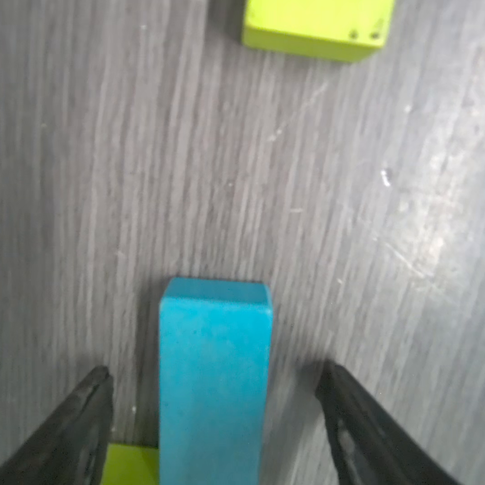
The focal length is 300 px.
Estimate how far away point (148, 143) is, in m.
0.081
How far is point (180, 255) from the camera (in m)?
0.086
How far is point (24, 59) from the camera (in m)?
0.079
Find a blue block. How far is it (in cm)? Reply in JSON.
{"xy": [215, 315], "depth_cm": 7.5}
